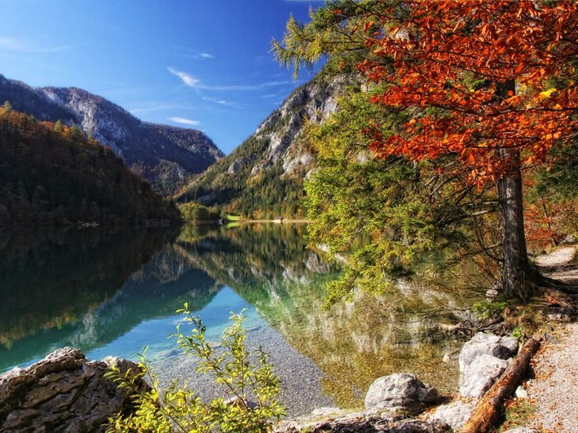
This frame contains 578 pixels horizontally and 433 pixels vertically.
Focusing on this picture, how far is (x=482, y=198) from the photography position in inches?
402

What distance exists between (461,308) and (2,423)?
1283 cm

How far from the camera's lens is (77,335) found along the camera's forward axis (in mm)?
15952

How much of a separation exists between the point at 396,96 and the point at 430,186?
668 centimetres

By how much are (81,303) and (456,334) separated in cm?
1960

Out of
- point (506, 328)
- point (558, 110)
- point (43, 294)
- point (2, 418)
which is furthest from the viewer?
point (43, 294)

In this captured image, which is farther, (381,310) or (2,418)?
(381,310)

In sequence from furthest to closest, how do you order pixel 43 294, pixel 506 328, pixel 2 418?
1. pixel 43 294
2. pixel 506 328
3. pixel 2 418

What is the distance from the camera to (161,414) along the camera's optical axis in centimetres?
341

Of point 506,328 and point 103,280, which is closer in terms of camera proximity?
point 506,328

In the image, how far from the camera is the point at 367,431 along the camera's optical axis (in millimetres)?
5363

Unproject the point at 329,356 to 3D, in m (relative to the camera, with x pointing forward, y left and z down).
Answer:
(11.46, -1.21, 4.17)

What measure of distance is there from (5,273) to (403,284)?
103 ft

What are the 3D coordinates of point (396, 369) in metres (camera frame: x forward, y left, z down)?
(9.71, -2.71, 3.85)

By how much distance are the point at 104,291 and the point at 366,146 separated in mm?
21472

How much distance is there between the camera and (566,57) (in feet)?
11.9

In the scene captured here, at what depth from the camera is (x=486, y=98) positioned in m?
4.82

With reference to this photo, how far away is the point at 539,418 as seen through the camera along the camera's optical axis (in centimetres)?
500

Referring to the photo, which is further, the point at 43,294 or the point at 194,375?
the point at 43,294

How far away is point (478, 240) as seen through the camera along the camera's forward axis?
34.5 feet

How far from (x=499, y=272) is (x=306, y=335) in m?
6.64

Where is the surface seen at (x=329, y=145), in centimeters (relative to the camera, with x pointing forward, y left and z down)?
(1067, -113, -198)

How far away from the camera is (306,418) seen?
763cm
